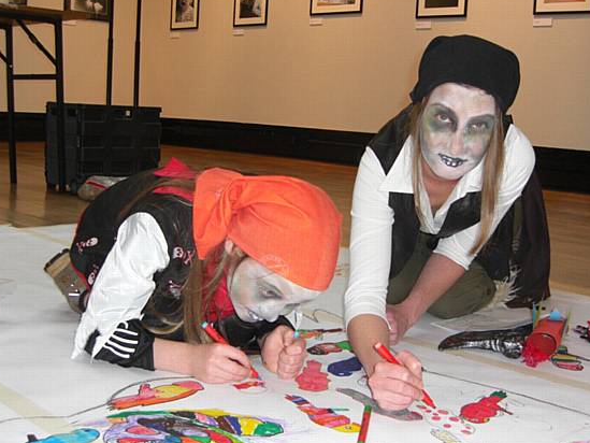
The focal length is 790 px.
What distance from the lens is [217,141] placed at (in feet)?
25.6

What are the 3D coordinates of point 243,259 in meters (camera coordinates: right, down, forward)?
(-0.08, 0.06, 1.18)

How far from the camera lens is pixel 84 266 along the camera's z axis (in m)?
1.48

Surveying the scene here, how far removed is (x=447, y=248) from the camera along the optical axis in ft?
5.56

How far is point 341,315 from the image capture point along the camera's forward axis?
1.86m

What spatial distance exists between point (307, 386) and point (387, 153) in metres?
0.47

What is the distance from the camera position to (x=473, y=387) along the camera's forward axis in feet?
4.59

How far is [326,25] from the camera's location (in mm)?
6572

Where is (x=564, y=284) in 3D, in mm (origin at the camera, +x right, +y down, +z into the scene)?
(820, 191, 2373)

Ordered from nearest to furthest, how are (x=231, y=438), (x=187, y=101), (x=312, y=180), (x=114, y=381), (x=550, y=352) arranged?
(x=231, y=438), (x=114, y=381), (x=550, y=352), (x=312, y=180), (x=187, y=101)

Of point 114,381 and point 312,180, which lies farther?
point 312,180

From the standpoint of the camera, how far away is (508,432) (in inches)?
47.4

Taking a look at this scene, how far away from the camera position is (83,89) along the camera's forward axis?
8.06 meters

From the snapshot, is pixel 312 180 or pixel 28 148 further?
pixel 28 148

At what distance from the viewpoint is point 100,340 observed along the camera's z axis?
128cm

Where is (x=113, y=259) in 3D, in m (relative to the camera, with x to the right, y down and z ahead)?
(-0.28, 0.06, 1.22)

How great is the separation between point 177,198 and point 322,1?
560 centimetres

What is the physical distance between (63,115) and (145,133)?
0.46 meters

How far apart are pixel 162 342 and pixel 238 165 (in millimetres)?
4837

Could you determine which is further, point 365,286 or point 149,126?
point 149,126

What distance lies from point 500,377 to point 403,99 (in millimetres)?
4746

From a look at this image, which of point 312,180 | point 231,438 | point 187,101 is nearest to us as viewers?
point 231,438
